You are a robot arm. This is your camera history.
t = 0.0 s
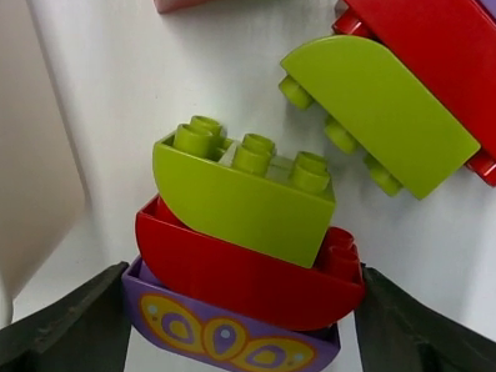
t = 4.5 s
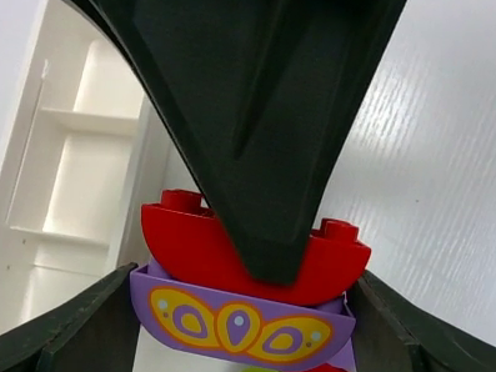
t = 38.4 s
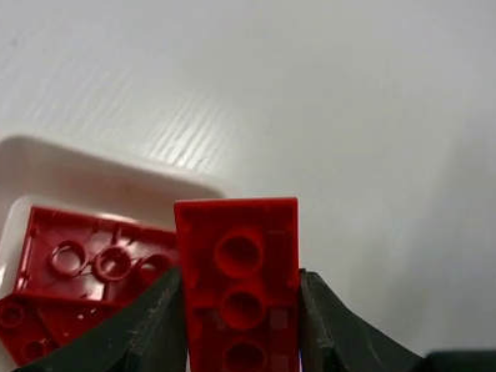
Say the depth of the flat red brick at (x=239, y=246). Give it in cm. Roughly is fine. I'd say 13 cm.
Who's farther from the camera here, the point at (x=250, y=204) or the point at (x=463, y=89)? I'd go with the point at (x=463, y=89).
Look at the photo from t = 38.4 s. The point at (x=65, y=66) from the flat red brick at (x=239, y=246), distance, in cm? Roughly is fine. 15 cm or so.
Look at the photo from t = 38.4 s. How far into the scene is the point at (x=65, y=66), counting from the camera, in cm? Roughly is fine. Maybe 24 cm.
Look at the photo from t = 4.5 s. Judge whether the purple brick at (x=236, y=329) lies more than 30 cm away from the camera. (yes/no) no
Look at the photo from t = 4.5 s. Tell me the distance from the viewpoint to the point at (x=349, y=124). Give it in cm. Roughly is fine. Looks like 12 cm.
